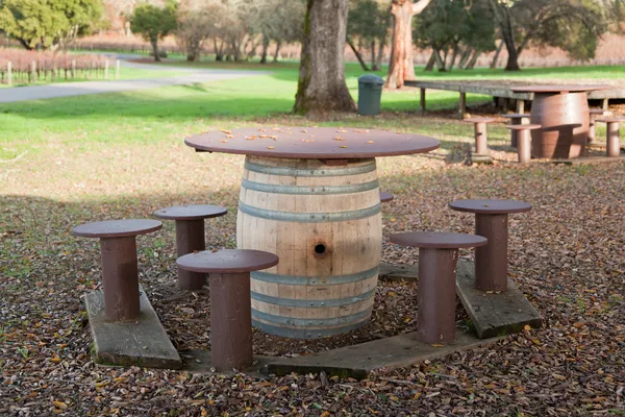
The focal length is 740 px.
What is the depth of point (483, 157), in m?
12.227
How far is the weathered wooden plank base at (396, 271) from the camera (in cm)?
592.2
